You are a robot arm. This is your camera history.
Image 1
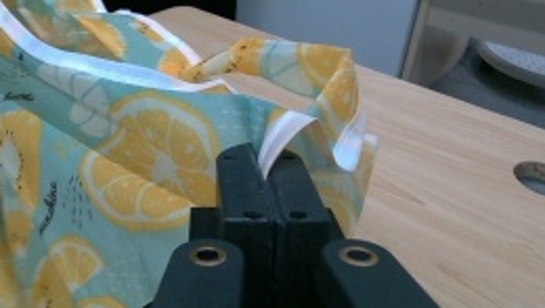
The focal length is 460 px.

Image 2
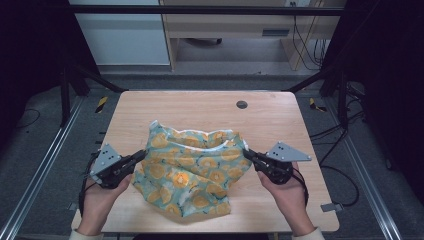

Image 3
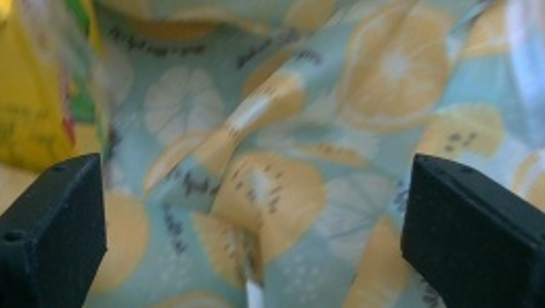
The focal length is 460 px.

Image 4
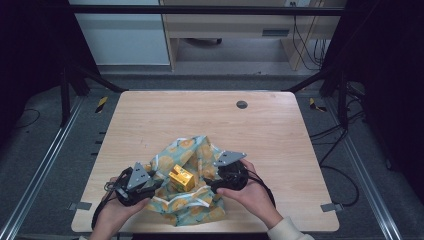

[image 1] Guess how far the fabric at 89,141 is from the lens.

approximately 6.7 inches

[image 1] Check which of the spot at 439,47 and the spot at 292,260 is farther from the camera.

the spot at 439,47

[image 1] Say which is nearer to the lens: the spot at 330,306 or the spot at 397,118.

the spot at 330,306

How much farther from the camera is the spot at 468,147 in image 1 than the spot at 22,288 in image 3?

15.2 inches

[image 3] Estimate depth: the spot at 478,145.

approximately 5.3 inches

